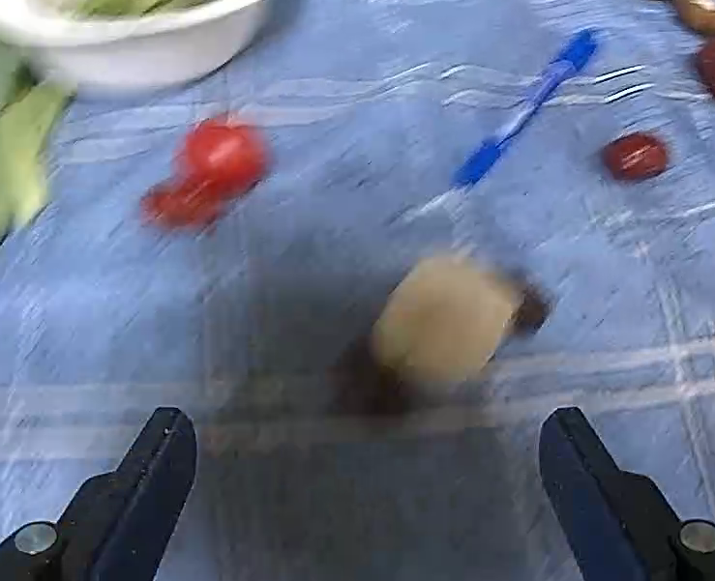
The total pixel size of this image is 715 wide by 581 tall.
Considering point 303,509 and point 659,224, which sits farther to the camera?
point 659,224

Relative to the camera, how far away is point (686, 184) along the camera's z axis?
22.9 centimetres

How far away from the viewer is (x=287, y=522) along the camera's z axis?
16.3 centimetres

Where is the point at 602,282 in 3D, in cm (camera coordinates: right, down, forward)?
(8.9, -0.2, 20.3)

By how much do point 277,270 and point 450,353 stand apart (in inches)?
2.72

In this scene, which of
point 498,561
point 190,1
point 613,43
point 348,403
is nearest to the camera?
point 498,561

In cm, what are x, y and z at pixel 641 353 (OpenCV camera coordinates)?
(9.9, 2.3, 19.0)

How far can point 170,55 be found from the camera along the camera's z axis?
0.22 m

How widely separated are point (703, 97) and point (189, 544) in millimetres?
310

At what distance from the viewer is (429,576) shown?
0.510ft

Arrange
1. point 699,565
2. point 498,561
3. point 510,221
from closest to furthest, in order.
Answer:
1. point 699,565
2. point 498,561
3. point 510,221

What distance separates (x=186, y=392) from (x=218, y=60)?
14.6 centimetres

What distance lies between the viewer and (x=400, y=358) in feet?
0.56

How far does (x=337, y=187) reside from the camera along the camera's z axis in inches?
8.63

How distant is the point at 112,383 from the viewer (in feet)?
0.59

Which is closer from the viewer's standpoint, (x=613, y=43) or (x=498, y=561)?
(x=498, y=561)

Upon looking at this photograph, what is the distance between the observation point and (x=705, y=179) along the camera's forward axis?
22.9 centimetres

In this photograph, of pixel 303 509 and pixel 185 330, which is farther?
pixel 185 330

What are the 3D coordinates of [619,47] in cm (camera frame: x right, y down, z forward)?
(14.1, -12.9, 27.8)

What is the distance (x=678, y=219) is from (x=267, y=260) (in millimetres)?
167

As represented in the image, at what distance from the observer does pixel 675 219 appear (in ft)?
0.73

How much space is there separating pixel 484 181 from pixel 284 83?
0.327 ft

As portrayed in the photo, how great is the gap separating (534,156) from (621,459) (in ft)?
0.42
